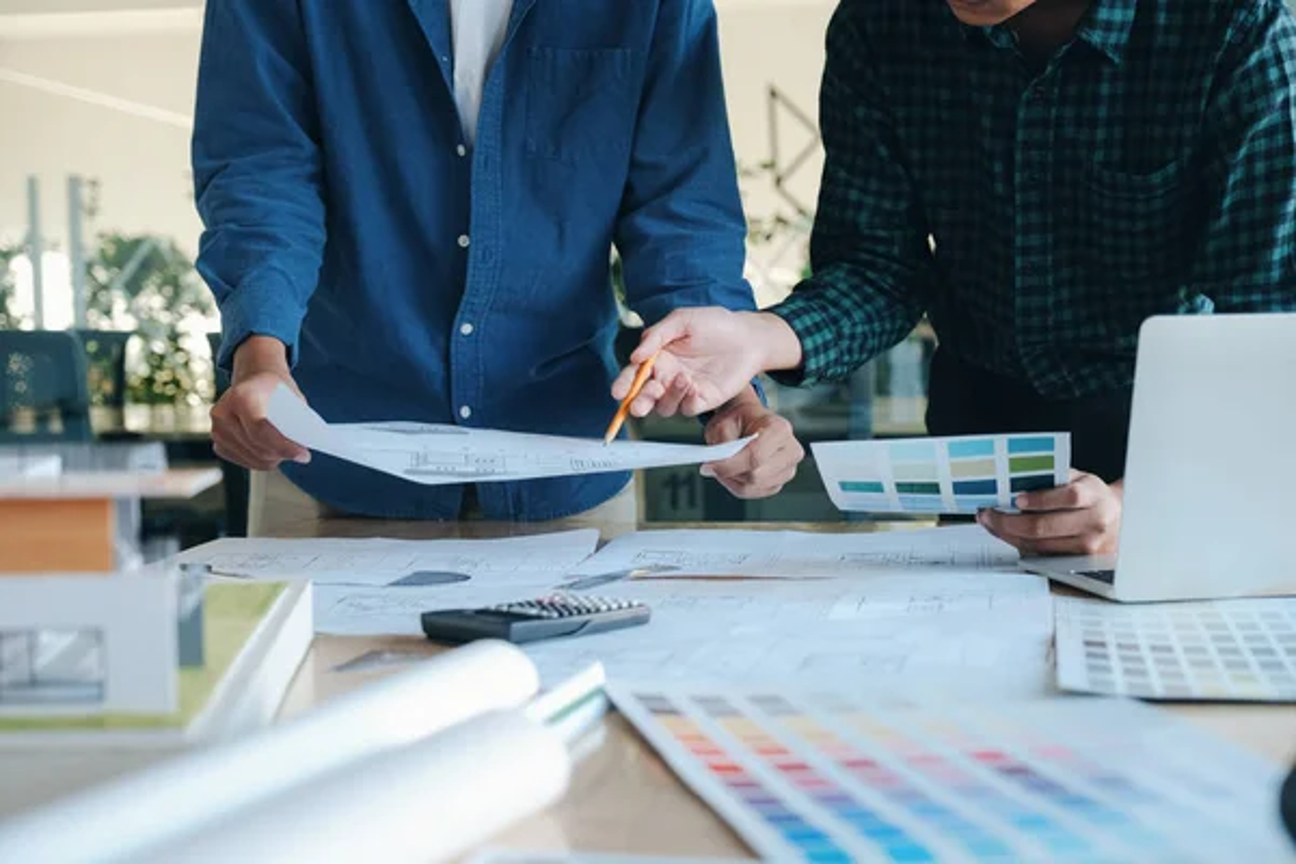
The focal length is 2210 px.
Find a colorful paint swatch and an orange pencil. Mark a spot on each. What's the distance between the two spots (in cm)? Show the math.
Colorful paint swatch: pixel (942, 471), depth ≈ 170.9 cm
Orange pencil: pixel (627, 400), depth ≈ 188.4 cm
Difference across the image ≈ 25.2 cm
Depth difference = 188.4 − 170.9 = 17.5 cm
Total distance = √(difference across the image² + depth difference²) = √(25.2² + 17.5²) = 30.7 cm
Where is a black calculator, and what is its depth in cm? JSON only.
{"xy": [536, 618], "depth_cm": 144.0}
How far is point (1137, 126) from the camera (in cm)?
201.8
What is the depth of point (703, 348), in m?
1.991
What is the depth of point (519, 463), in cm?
174.3
